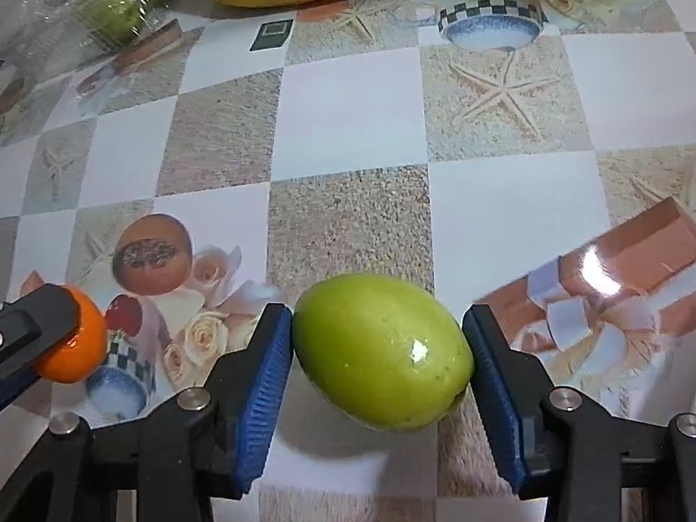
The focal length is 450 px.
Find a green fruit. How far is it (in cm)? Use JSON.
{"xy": [383, 372], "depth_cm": 9.6}
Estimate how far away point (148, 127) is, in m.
0.224
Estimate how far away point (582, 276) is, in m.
0.142
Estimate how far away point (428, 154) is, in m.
0.174
